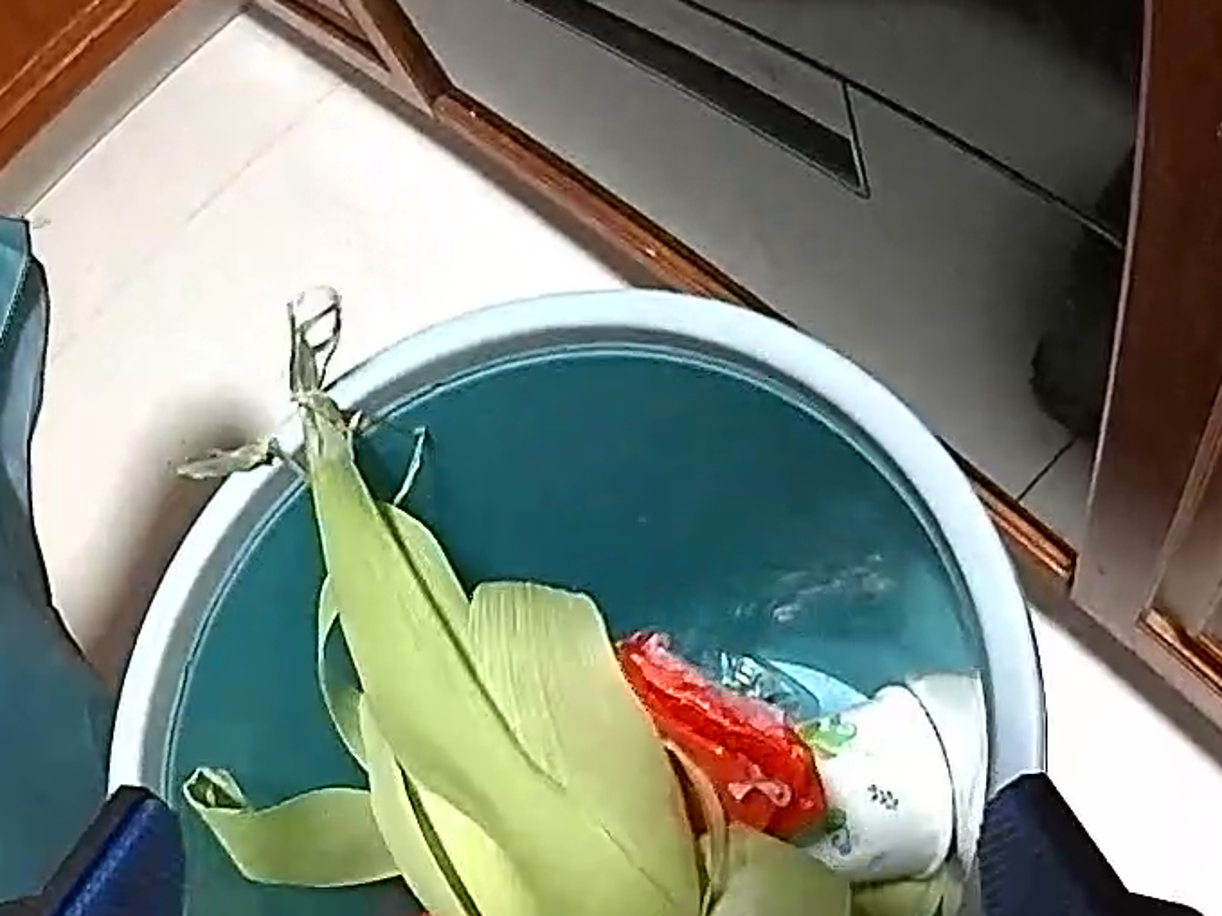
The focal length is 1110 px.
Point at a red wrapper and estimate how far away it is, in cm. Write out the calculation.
Location: (722, 727)
Edge pixels: (642, 633), (811, 828)
Size in pixels = √((811 − 642)² + (828 − 633)²) = 258 px
Actual size ≈ 7.1 cm
Depth = focal length × actual size ÷ size in pixels = 1110 × 7.1 ÷ 258 = 30.5 cm
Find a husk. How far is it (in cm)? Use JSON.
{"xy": [522, 781], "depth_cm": 28.1}
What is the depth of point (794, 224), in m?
0.504
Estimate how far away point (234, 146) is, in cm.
110.8
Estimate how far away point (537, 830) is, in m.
0.280
